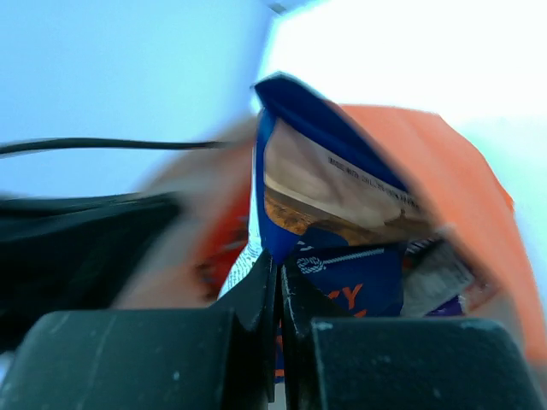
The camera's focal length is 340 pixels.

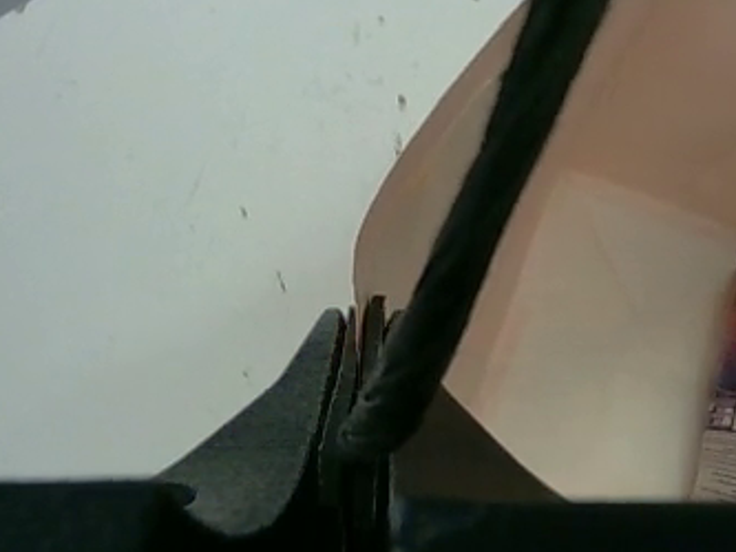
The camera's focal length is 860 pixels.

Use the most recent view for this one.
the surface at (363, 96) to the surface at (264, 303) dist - 5.0 inches
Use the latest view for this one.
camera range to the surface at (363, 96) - 18.7 inches
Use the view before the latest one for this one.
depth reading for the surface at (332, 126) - 4.9 inches
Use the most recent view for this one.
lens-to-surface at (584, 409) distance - 14.6 inches
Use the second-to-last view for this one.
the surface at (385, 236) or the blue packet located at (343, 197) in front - The blue packet located at (343, 197)
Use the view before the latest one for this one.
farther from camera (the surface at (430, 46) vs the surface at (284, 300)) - The surface at (430, 46)
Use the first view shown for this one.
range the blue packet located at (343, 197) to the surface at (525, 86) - 11.3 inches
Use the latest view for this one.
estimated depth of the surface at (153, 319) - 19.3 inches
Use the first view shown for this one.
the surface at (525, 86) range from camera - 12.3 inches
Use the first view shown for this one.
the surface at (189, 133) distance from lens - 24.6 inches
